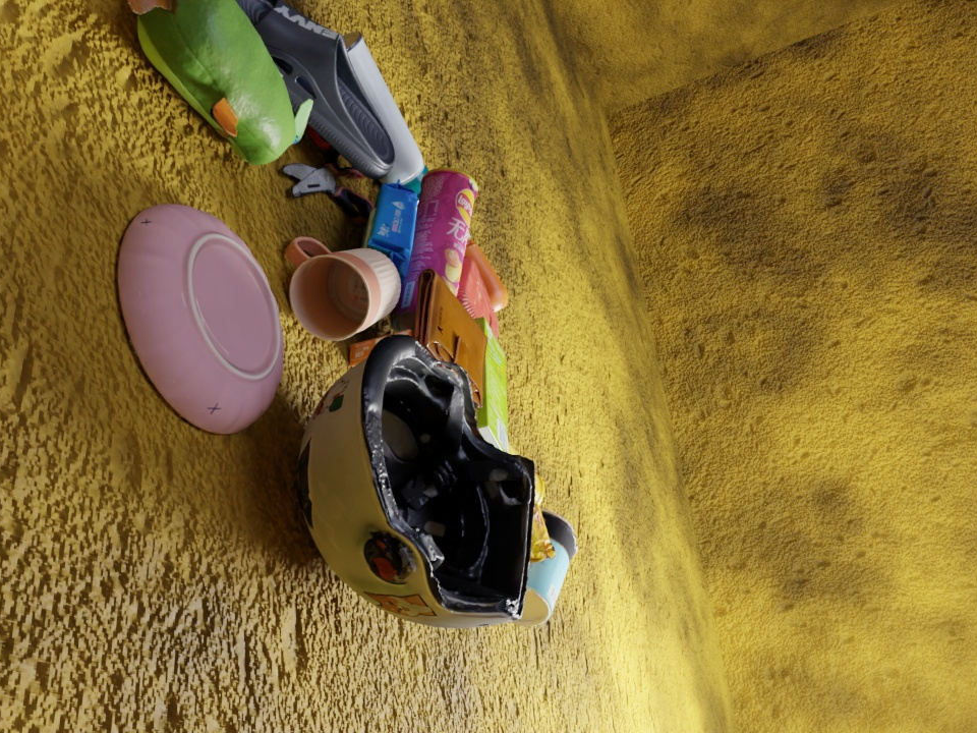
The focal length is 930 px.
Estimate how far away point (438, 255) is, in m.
1.077
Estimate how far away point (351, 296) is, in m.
0.894
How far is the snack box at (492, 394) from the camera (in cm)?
109.7
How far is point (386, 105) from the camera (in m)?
1.133
